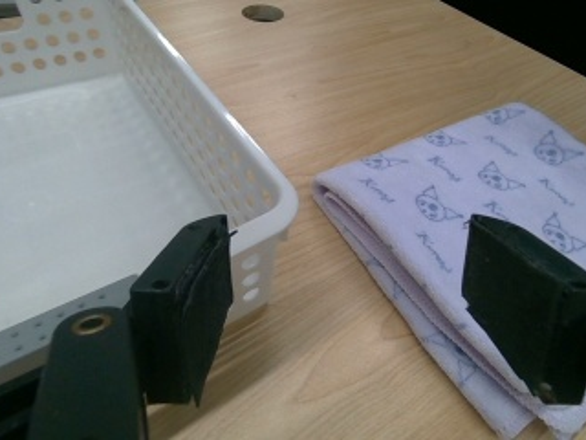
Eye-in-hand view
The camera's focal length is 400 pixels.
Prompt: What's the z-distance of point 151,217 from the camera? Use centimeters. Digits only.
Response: 25.2

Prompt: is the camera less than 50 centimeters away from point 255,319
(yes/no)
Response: yes

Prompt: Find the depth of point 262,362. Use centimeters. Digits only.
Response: 19.8

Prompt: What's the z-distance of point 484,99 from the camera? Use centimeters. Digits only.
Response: 37.2

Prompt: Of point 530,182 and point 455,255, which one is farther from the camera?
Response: point 530,182

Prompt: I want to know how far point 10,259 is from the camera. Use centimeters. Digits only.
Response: 22.6

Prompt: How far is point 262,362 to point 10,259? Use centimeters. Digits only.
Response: 15.4

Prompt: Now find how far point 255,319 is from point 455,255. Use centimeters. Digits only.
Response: 11.3

